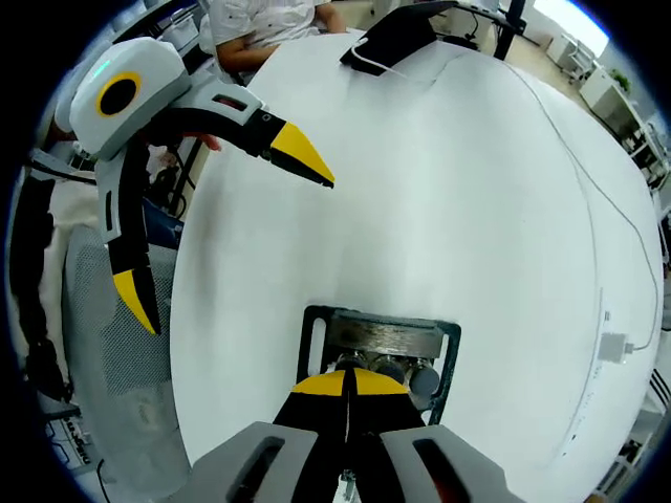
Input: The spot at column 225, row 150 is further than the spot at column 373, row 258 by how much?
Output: 3.9 centimetres.
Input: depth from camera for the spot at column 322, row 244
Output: 19.7 centimetres.
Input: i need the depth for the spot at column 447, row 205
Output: 18.9 centimetres.
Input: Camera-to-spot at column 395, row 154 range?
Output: 20.1 centimetres.
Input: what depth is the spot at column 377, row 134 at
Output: 20.7 centimetres.
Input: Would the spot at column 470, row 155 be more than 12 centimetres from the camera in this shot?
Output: Yes.
